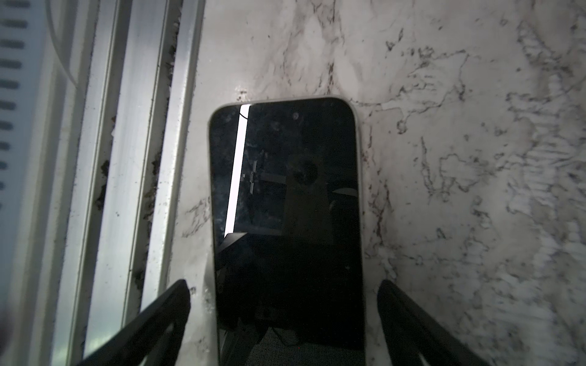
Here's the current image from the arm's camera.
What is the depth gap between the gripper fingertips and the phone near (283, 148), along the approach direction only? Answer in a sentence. Only counting the approach direction, the phone near (283, 148) is forward of the fingertip plane by 37 millimetres.
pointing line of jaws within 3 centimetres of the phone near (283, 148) Nope.
